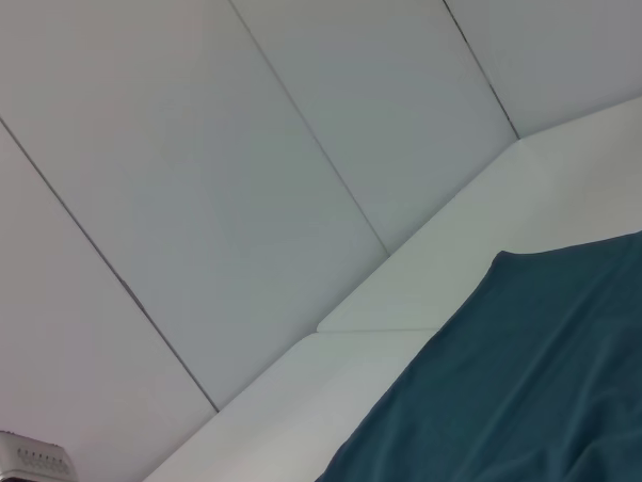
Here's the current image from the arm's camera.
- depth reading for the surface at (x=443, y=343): 0.67 metres
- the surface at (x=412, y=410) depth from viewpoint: 0.59 metres
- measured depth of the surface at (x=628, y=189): 0.75 metres
